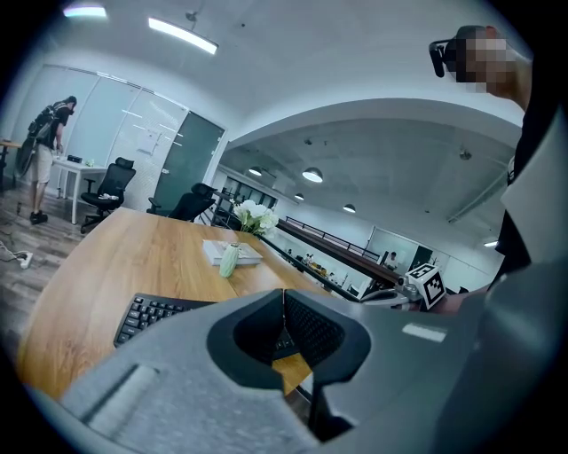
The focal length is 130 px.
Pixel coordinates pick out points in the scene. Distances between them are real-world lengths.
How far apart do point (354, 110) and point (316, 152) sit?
112.09 inches

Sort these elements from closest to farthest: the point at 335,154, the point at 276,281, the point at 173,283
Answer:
the point at 173,283 → the point at 276,281 → the point at 335,154

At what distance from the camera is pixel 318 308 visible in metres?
0.068

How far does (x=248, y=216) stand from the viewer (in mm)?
424

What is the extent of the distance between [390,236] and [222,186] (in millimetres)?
7402

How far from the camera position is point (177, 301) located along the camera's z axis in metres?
0.236

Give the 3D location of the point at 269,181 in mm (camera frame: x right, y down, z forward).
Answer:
(-602, -1871, 5576)

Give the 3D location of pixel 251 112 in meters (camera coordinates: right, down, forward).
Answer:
(-0.708, -2.521, 2.425)

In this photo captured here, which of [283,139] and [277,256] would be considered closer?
[277,256]

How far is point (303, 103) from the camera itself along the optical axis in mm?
1254

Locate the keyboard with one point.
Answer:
(150, 315)

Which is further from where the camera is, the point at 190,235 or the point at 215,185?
the point at 215,185

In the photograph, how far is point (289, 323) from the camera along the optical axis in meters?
0.091

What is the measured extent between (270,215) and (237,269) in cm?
29.2

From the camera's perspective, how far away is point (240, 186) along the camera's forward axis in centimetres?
557.9

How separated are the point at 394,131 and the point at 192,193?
3.406 m

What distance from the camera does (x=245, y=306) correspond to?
0.072 meters

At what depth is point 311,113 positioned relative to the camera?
1.175m
